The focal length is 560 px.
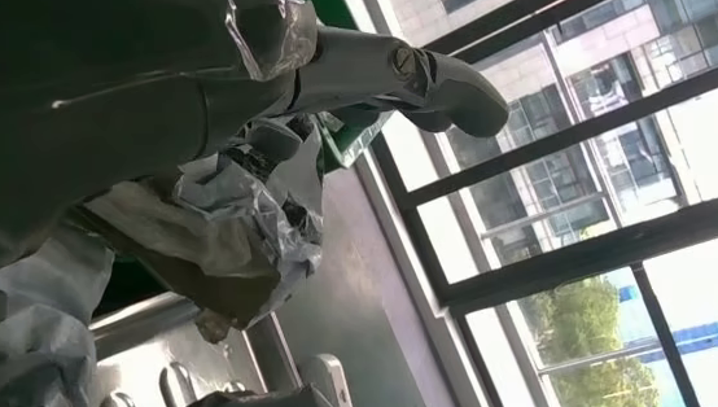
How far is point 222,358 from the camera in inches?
13.73

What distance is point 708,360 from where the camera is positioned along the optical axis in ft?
7.64

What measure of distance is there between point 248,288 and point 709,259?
2497mm

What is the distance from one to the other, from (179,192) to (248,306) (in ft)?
0.21

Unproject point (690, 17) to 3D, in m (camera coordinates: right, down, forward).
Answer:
(1.231, -0.690, 2.112)

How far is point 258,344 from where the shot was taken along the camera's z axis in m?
0.37

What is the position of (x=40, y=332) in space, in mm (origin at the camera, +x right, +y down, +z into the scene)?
(-89, 36, 153)

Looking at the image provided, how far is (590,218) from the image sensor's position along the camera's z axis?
241.0 cm

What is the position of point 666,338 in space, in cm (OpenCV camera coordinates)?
(132.7, 58.5, 240.9)

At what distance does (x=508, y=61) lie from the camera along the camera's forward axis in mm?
2470

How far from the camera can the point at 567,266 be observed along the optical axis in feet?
8.13

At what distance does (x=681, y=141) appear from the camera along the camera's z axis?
2175 millimetres

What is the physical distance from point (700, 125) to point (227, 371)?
2.28 metres

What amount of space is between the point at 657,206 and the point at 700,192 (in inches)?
6.20

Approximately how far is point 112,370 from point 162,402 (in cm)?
4.0

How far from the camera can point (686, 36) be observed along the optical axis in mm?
2126

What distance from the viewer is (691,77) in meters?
2.13
